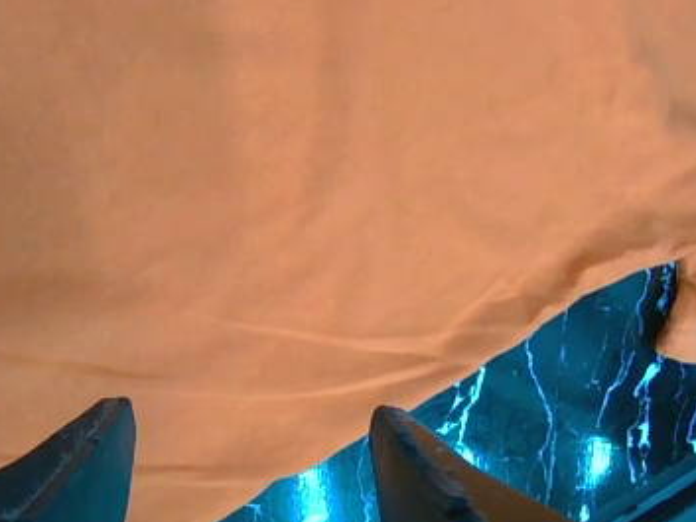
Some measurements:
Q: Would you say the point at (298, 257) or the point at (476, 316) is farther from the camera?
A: The point at (476, 316) lies farther out.
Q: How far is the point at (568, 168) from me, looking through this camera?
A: Roughly 0.331 m from the viewpoint.
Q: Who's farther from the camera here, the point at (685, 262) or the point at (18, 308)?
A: The point at (685, 262) lies farther out.
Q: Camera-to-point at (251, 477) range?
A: The depth is 0.269 m.
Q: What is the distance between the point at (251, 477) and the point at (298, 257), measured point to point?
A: 0.081 m or so.
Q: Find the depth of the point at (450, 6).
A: About 0.270 m.
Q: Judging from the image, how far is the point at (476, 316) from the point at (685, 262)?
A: roughly 0.138 m
